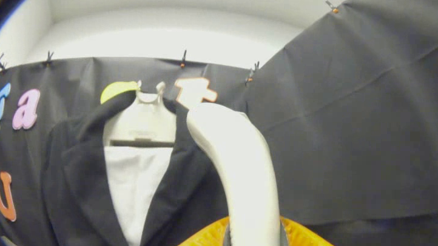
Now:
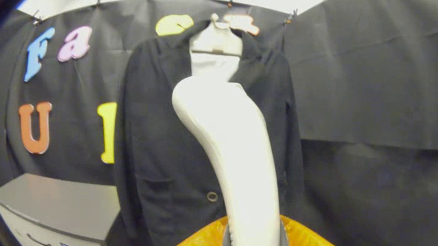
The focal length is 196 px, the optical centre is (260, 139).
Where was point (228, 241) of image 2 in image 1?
on the gripper
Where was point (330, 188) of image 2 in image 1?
out of view
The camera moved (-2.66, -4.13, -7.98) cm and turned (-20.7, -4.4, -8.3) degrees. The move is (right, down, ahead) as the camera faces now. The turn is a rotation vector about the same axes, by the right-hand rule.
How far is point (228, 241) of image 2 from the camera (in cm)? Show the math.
In image 1: it moves with the camera, so can't triangulate
Depth ≈ 10.1 cm
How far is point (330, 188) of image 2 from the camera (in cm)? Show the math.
In image 1: out of view, so can't triangulate
Depth ≈ 62.6 cm
